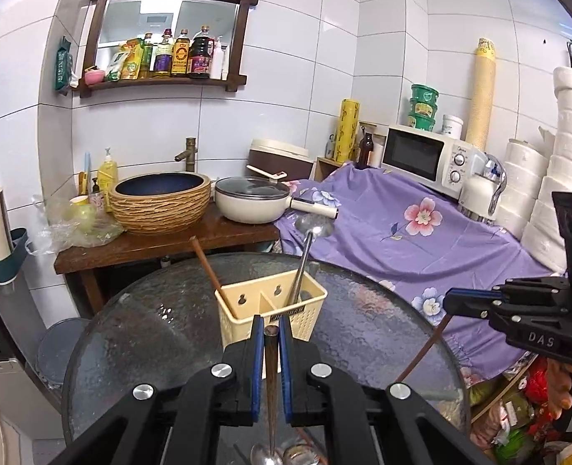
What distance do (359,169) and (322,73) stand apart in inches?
24.57

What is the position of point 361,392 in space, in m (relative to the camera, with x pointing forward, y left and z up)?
(0.060, -0.022, -0.045)

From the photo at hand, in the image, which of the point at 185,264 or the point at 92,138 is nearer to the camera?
the point at 185,264

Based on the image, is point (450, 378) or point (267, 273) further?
point (267, 273)

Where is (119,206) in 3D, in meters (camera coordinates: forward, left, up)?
(0.687, 0.530, 0.096)

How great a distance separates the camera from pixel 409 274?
822 mm

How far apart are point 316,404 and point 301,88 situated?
1.455 meters

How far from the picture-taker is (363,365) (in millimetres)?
417

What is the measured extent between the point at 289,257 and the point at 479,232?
27.35 inches

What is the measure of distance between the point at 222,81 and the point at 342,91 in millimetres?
774

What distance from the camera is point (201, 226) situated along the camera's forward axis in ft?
2.862

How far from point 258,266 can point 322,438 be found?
486 mm

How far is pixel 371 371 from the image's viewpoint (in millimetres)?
405

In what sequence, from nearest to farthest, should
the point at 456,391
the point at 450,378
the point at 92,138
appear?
the point at 456,391, the point at 450,378, the point at 92,138

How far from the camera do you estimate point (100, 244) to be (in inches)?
25.88

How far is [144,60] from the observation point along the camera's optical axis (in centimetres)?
74.4

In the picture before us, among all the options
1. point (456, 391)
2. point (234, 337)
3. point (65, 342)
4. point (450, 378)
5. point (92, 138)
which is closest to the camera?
point (234, 337)

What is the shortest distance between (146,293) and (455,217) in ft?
3.392

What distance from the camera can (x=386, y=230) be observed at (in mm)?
999

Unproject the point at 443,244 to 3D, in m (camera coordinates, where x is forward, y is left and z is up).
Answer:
(0.821, -0.588, -0.030)

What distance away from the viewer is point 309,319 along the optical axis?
1.170 feet

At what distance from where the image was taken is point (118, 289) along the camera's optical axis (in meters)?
0.883

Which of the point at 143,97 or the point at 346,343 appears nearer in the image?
the point at 346,343
